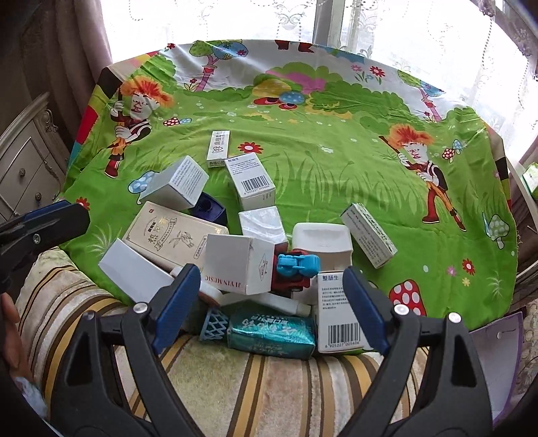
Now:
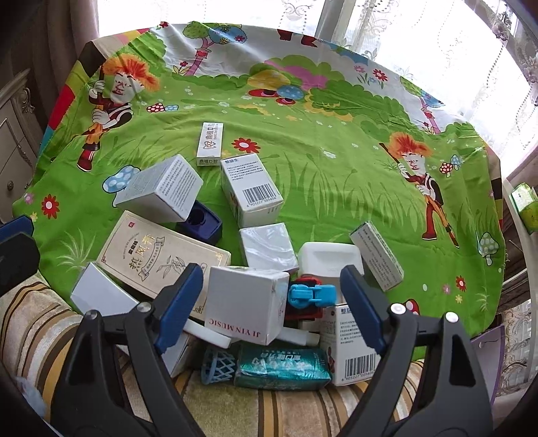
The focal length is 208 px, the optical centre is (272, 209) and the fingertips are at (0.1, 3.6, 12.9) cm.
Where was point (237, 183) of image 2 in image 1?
[237, 177]
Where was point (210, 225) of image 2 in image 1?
[215, 211]
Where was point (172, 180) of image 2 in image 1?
[182, 174]
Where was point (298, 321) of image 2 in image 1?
[289, 291]
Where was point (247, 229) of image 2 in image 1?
[244, 212]
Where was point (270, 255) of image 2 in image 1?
[263, 231]
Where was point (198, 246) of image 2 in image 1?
[202, 223]
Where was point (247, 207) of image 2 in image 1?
[244, 194]
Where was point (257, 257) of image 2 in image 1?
[251, 233]
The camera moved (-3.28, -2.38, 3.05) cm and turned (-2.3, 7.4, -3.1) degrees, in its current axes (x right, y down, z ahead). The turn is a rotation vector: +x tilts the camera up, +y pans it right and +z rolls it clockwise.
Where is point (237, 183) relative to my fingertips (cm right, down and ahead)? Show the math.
In image 1: (237, 177)
Lens distortion: small
Corrected for the turn = (237, 177) rotated by (2.3, -7.4, 3.1) degrees = (210, 165)
Parallax in x = 210 − 237 = -27 px
Pixels from centre = 210 − 272 = -62 px
Depth = (focal length × move right − pixels from centre × move ahead) / parallax = (208 × (-3.28) − (-62) × 3.05) / (-27) = (-682.24 − (-189.1)) / (-27) = -493.14 / (-27) = 18.3 cm
Right of the camera = (x − centre x) × depth / focal length = (237 − 272) × 18.3 / 208 = -3.1 cm
Down from the camera = (y − centre y) × depth / focal length = (183 − 209) × 18.3 / 208 = -2.3 cm
From the fingertips = (right, down, depth) − fingertips = (-3.1, -2.3, 18.3) − (0.1, 3.6, 12.9) = (-3.2, -5.9, 5.4) cm
Between the fingers? no
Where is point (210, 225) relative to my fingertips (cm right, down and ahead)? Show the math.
In image 1: (215, 211)
Lens distortion: small
Corrected for the turn = (215, 211) rotated by (2.3, -7.4, 3.1) degrees = (185, 199)
Parallax in y = 199 − 225 = -26 px
Pixels from centre = 199 − 209 = -10 px
Depth = (focal length × move down − pixels from centre × move ahead) / parallax = (208 × (-2.38) − (-10) × 3.05) / (-26) = (-495.04 − (-30.5)) / (-26) = -464.54 / (-26) = 17.9 cm
Right of the camera ≈ -5.5 cm
Down from the camera ≈ 1.4 cm
From the fingertips = (right, down, depth) − fingertips = (-5.5, 1.4, 17.9) − (0.1, 3.6, 12.9) = (-5.6, -2.2, 5.0) cm
Between the fingers? no
